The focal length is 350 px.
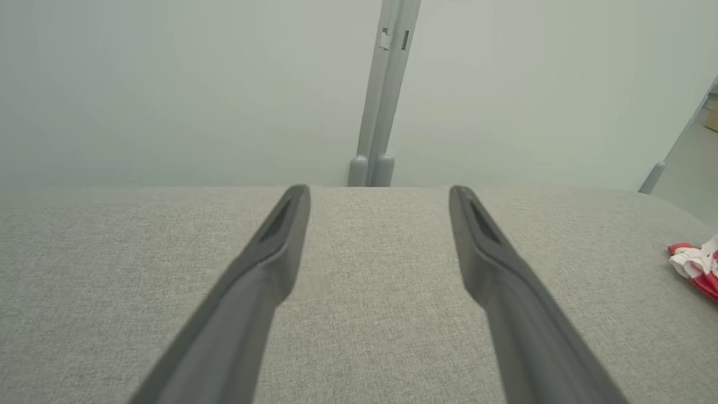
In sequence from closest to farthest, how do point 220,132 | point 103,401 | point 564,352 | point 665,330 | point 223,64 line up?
point 564,352 < point 103,401 < point 665,330 < point 223,64 < point 220,132

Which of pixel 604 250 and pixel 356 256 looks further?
pixel 604 250

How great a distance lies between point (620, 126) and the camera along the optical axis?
86.8cm

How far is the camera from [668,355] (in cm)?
26.6

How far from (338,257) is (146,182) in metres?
0.51

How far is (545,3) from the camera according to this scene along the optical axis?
63.6 cm

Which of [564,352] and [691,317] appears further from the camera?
[691,317]

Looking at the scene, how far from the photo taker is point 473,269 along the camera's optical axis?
8.7 centimetres

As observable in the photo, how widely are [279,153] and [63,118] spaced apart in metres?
0.34

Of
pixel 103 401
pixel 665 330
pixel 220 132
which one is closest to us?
pixel 103 401

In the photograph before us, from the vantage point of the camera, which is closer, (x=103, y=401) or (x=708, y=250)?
(x=103, y=401)

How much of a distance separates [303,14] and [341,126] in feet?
0.68

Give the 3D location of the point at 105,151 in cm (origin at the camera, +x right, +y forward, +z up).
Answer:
(-42.5, 58.1, 8.5)

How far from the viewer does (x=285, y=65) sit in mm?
577

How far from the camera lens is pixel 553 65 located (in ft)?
2.35

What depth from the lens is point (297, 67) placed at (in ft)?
1.92

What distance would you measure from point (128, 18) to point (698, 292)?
781 mm

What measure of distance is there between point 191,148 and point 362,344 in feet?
1.72

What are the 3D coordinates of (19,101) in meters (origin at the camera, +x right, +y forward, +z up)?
(-0.510, 0.504, 0.149)

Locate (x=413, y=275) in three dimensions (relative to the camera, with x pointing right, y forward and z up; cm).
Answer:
(4.5, 28.9, -6.0)

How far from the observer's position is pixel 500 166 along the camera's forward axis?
845mm

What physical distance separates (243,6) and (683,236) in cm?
70.1

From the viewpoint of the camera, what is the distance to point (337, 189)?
391mm
